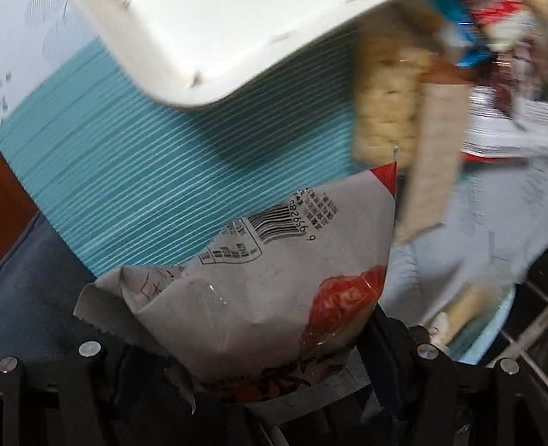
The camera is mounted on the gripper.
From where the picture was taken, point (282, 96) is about 0.17 m away.
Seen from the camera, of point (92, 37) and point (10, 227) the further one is point (10, 227).
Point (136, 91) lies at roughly 0.15 m from the camera.
